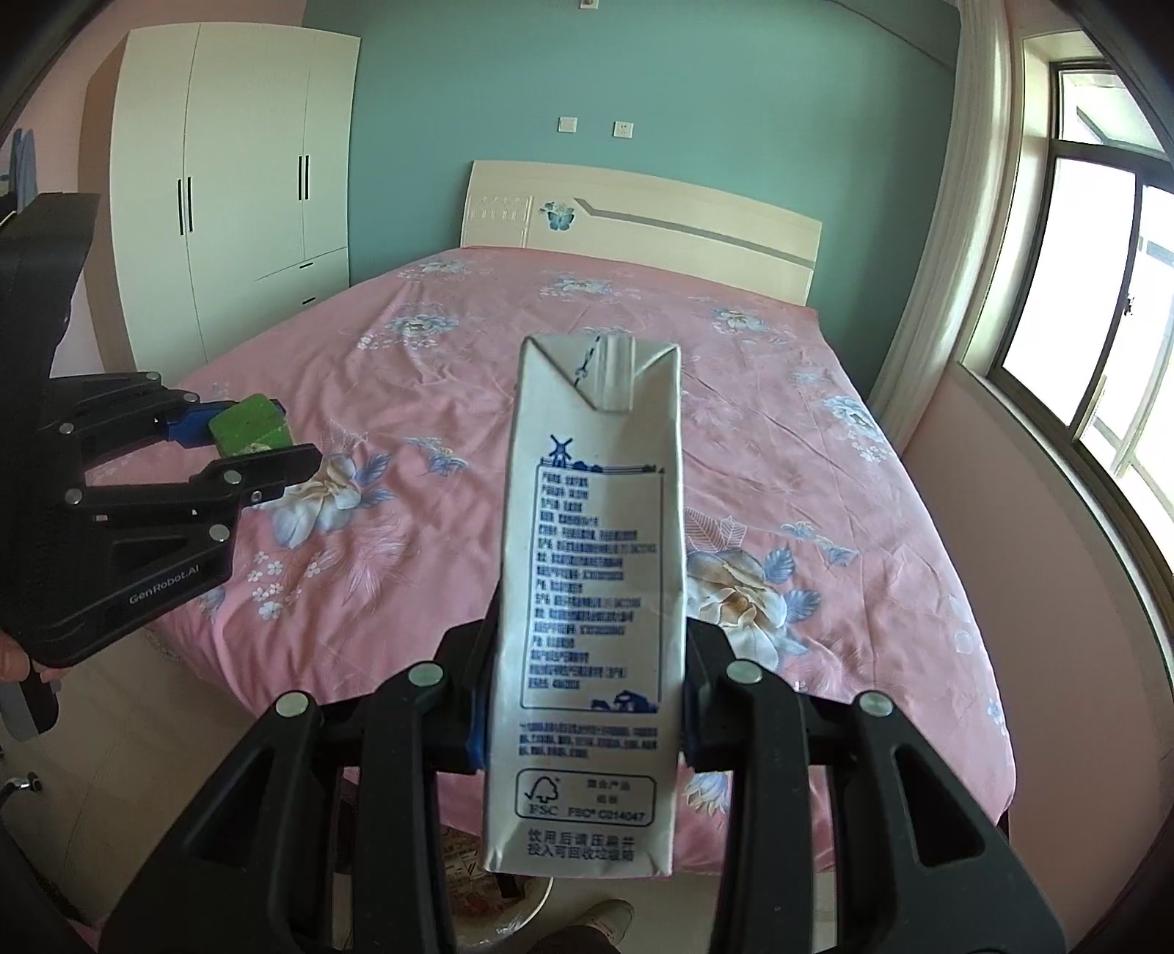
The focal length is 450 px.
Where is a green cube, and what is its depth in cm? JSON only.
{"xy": [250, 425], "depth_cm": 14.0}
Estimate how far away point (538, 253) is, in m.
2.017
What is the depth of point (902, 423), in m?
1.663
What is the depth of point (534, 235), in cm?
203.6
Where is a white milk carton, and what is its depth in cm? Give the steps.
Pixel: (588, 671)
Edges: (501, 600), (683, 610)
Size in the image = √((683 - 501)² + (610 - 600)²) = 182 px
True size ≈ 3.5 cm
Distance from the camera = focal length · true size / size in the image = 450 · 3.5 / 182 = 8.7 cm
